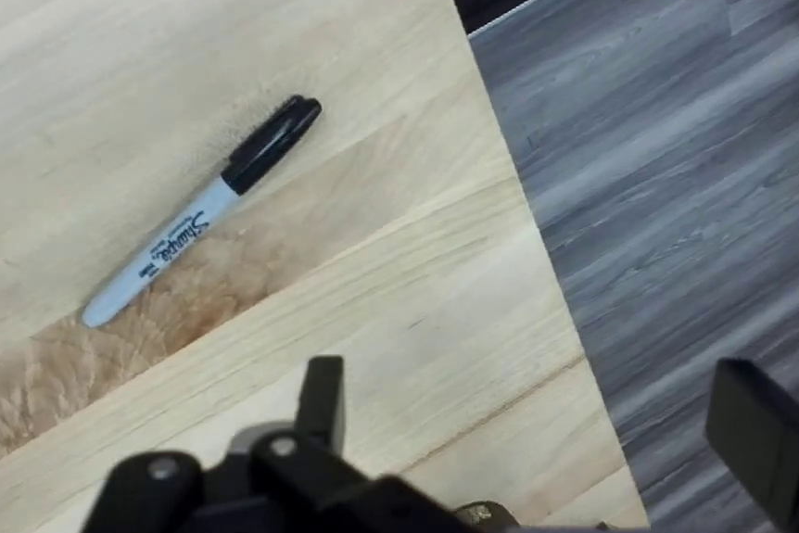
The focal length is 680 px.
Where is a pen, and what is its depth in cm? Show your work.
Location: (259, 153)
Edges: (86, 325), (312, 99)
Size in pixels = √((312 − 86)² + (325 − 99)²) = 320 px
Actual size ≈ 13.7 cm
Depth = focal length × actual size ÷ size in pixels = 680 × 13.7 ÷ 320 = 29.1 cm
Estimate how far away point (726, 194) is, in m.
1.595
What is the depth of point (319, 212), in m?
0.315
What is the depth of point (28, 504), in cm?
33.1
